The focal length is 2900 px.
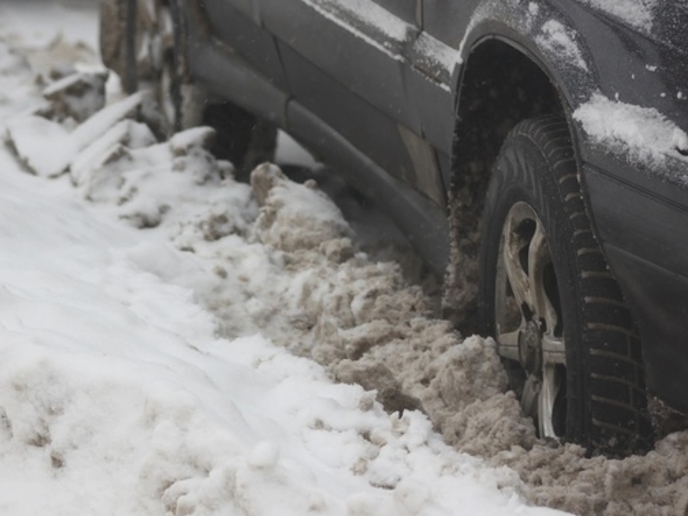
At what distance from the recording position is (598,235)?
5.74 meters

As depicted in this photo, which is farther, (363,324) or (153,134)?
(153,134)

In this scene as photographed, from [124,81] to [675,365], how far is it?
6811 mm

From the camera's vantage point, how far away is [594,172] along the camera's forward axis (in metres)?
5.69

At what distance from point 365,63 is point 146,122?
374 centimetres

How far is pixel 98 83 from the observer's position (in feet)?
40.2

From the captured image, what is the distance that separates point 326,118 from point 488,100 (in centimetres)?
191

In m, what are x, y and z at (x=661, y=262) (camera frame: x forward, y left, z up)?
(5.44, -0.60, -0.01)

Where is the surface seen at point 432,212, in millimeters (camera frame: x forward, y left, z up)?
(7717, -235, 122)

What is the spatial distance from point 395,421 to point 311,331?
1.52 m

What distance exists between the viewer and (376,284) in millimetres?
8328

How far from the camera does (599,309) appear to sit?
230 inches

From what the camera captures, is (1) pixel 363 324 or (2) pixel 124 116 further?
(2) pixel 124 116

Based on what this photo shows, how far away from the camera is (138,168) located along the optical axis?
1044 cm

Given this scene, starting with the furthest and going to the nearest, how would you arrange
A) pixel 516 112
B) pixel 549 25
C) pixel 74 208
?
1. pixel 74 208
2. pixel 516 112
3. pixel 549 25

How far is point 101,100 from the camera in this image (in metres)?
12.3

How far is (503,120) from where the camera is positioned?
7.04 metres

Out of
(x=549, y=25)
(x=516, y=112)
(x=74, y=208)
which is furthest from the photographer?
(x=74, y=208)

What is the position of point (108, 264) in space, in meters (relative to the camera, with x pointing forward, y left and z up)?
(8.64, 0.70, -0.02)

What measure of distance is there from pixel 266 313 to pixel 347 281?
0.83 ft

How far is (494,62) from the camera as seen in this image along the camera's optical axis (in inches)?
269

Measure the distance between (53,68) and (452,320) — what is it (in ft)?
20.1
